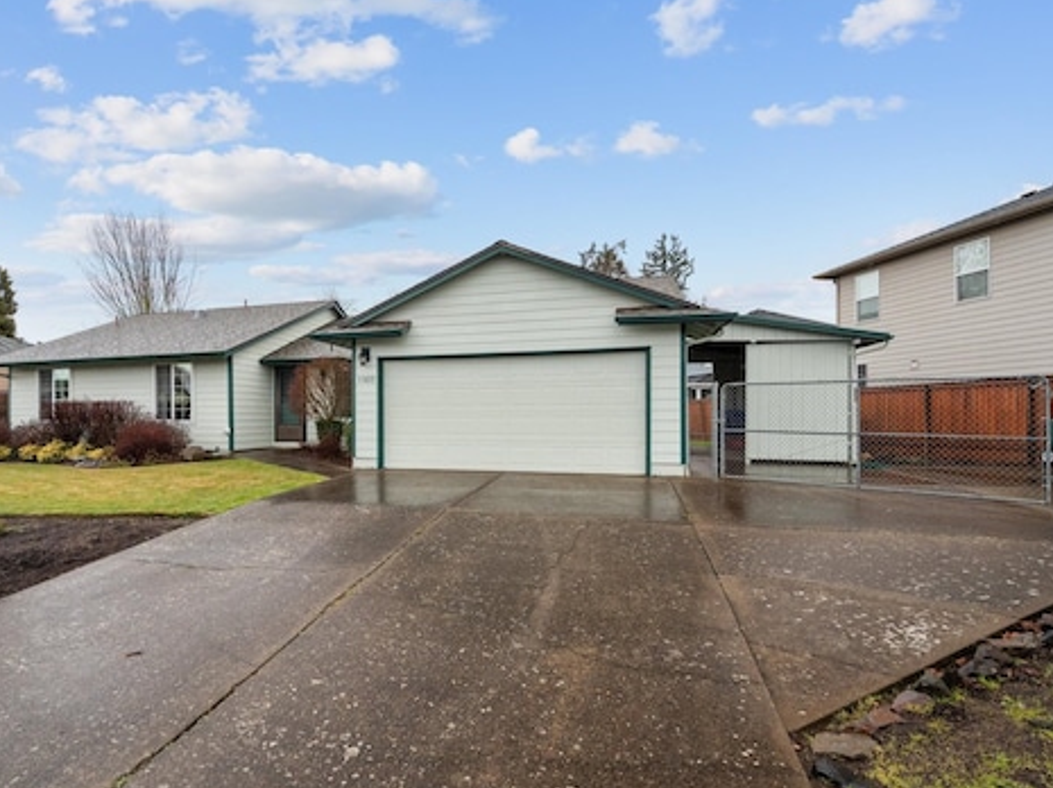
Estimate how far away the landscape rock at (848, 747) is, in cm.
265.8
